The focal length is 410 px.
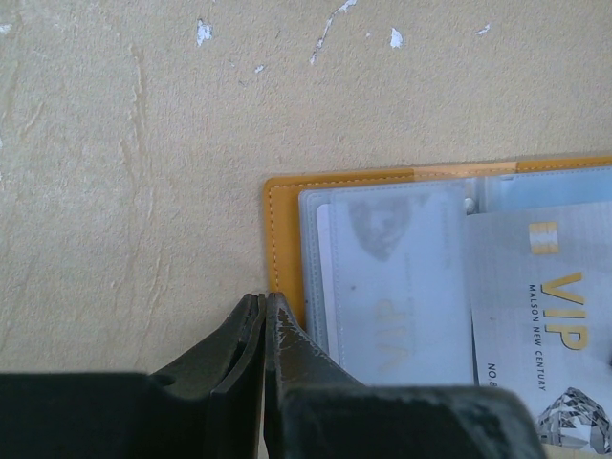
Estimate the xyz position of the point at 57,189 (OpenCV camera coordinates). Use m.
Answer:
(-0.084, -0.013, 0.135)

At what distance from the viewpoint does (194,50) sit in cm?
14.1

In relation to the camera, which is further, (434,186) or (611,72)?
(611,72)

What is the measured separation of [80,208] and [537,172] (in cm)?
17.1

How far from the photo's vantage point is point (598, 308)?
135mm

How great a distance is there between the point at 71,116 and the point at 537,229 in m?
0.161

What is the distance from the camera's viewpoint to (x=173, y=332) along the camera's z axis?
0.146 meters

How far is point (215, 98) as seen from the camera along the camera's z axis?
14.4cm

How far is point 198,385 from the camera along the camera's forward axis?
0.224ft

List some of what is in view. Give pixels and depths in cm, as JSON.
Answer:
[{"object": "silver VIP credit card", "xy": [559, 306], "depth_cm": 14.0}, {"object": "tan card holder", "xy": [281, 239], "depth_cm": 15.1}]

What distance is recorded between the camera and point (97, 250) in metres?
0.139

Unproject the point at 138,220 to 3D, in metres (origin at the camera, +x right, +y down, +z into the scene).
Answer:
(-0.059, -0.003, 0.141)

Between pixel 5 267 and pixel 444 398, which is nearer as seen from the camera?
pixel 444 398

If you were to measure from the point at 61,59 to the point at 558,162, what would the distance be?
192mm

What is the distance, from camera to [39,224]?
13.5cm

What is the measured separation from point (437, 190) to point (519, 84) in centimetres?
6.1

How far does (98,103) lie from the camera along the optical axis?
0.136 metres

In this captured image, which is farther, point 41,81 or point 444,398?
point 41,81
